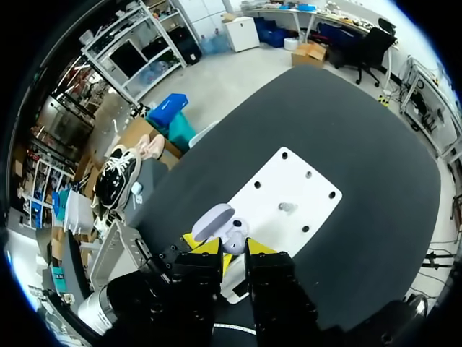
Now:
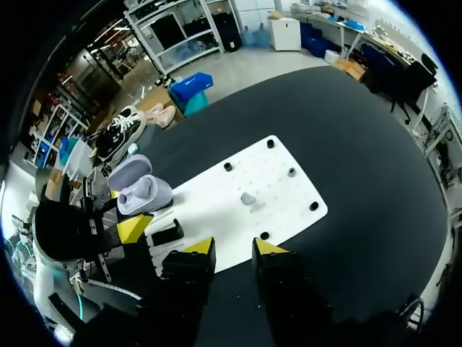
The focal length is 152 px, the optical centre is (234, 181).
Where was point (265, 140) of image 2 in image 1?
[279, 153]
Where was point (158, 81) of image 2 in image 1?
[133, 112]
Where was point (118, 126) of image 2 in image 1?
[114, 169]
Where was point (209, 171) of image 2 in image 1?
[242, 193]
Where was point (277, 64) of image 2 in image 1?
[240, 65]
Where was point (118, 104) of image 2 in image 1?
[96, 145]
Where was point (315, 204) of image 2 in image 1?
[333, 193]
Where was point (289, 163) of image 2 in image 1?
[305, 167]
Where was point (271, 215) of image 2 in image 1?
[304, 212]
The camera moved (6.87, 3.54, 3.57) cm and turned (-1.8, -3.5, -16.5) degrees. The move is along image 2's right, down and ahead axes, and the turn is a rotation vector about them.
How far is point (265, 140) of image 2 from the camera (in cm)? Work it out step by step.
Same point in image 1: (279, 153)
Lens distortion: small
Without the rotation = (279, 153) rotated by (1.8, 3.5, 16.5) degrees = (296, 163)
Parallax in x = 296 − 265 = 31 px
Pixels from centre = 296 − 234 = 62 px
Depth = (focal length × move right − pixels from centre × move ahead) / parallax = (152 × 6.87 − 62 × 3.57) / 31 = (1044.24 − 221.34) / 31 = 822.9 / 31 = 26.5 cm
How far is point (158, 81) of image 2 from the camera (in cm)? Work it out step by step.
Same point in image 1: (133, 112)
Lens distortion: too large to triangulate
Depth by eye ≈ 116.7 cm
